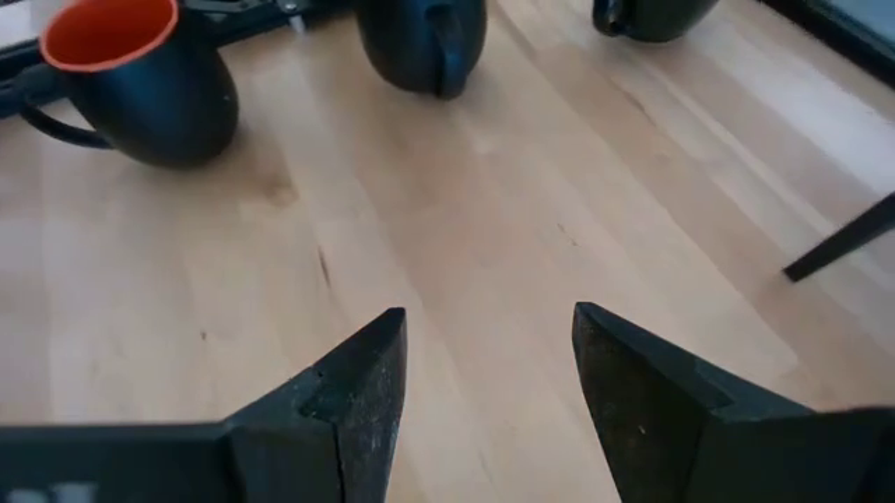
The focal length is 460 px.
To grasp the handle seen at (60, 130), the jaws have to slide left.
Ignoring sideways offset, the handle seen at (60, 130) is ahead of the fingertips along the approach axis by 24.8 centimeters.
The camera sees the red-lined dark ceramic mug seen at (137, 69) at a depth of 28.2 centimeters.
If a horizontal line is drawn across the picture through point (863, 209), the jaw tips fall below it.
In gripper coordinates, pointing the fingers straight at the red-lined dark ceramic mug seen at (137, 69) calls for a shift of 20.5 centimeters left and 6.4 centimeters up.
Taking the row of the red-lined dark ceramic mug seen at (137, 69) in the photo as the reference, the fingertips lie below it.
